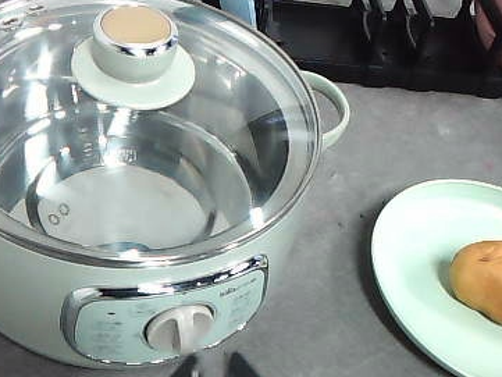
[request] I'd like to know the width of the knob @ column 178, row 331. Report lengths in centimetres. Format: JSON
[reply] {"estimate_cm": 4}
